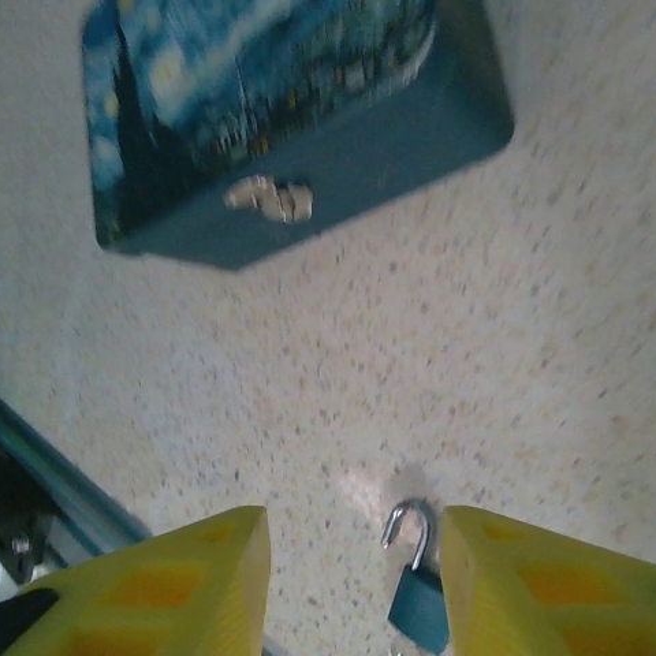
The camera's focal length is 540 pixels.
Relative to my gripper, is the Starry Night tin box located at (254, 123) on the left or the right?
left
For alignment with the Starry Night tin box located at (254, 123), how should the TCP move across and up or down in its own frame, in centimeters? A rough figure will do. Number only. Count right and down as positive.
-3, -6
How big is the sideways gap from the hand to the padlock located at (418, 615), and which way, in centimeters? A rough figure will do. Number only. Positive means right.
3
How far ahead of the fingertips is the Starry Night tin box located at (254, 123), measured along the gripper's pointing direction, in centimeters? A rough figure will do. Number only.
13
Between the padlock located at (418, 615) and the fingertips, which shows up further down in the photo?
the padlock located at (418, 615)
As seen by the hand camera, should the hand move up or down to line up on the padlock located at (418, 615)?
down
